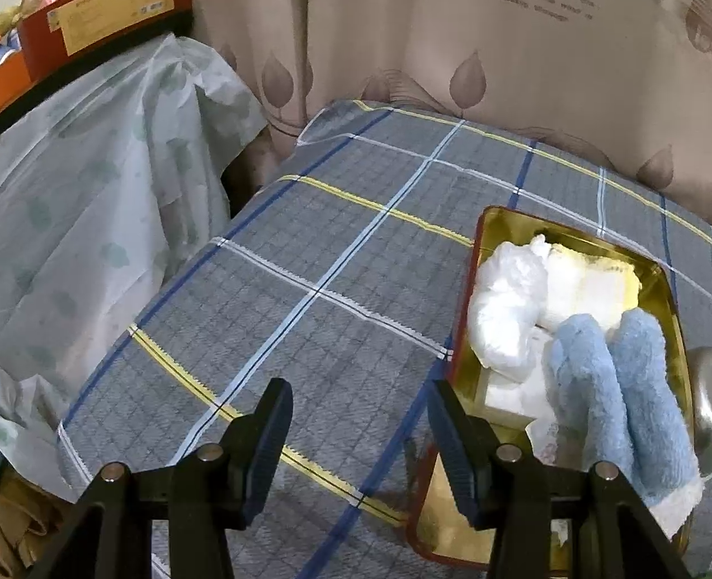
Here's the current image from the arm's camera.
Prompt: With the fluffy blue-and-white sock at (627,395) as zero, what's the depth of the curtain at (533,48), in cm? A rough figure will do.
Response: 18

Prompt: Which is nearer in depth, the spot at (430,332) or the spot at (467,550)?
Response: spot at (467,550)

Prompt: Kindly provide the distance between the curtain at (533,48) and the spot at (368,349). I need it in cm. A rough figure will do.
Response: 40

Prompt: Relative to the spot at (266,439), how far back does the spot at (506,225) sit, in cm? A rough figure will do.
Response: 16

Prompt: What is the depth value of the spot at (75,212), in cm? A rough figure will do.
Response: 45

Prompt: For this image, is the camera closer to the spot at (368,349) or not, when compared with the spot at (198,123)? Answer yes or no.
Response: yes

